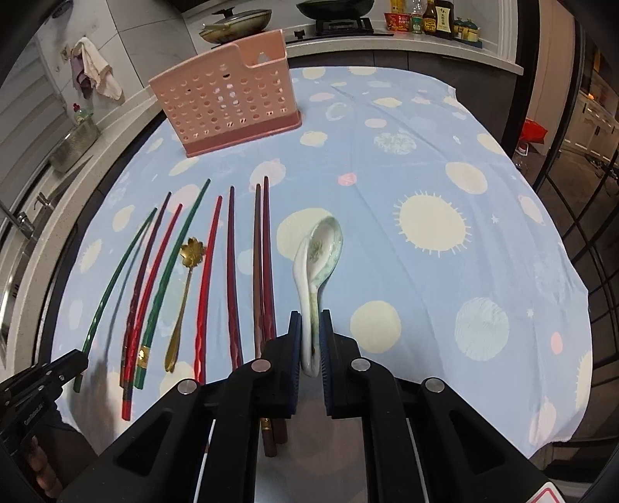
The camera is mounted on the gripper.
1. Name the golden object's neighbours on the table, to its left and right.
The golden spoon lies between a green chopstick on its left and a red chopstick on its right.
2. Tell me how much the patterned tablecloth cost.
Can't tell from the photo.
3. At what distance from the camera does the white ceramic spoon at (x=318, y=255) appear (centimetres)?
Roughly 15.9 centimetres from the viewpoint.
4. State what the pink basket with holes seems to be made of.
It seems to be made of plastic.
